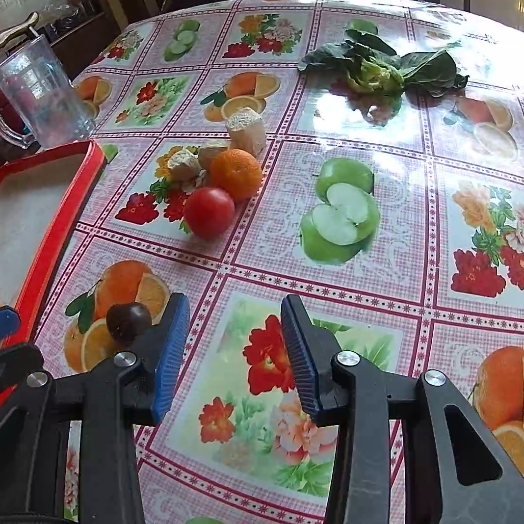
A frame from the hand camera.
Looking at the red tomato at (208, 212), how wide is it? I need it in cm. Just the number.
3.2
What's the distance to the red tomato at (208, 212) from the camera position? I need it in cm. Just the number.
18.3
